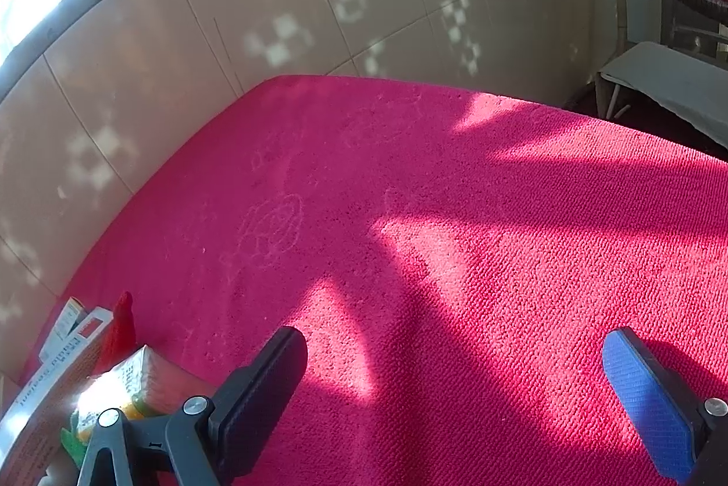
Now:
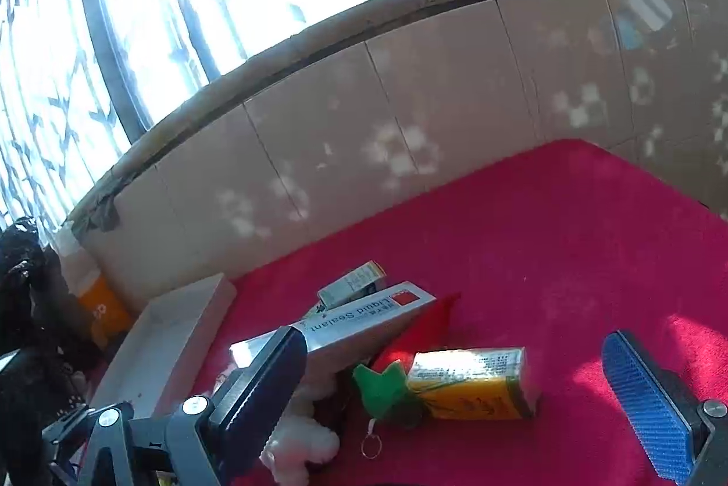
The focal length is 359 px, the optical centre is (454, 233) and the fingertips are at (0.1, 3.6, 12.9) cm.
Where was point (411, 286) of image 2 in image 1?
[99, 311]
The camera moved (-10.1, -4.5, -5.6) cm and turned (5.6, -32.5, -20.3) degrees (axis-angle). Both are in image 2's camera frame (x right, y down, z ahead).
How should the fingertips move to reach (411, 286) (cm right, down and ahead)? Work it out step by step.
Match in image 1: (99, 311)
Lens distortion: too large to triangulate
Depth by eye ~ 32.6 cm
Right of the camera = (x - centre x) * depth / focal length = (411 - 454) * 32.6 / 359 = -3.9 cm
Down from the camera = (y - centre y) * depth / focal length = (286 - 233) * 32.6 / 359 = 4.8 cm
From the fingertips = (right, down, depth) - fingertips = (-3.9, 4.8, 32.6) - (0.1, 3.6, 12.9) = (-4.0, 1.2, 19.7) cm
Between the fingers? no
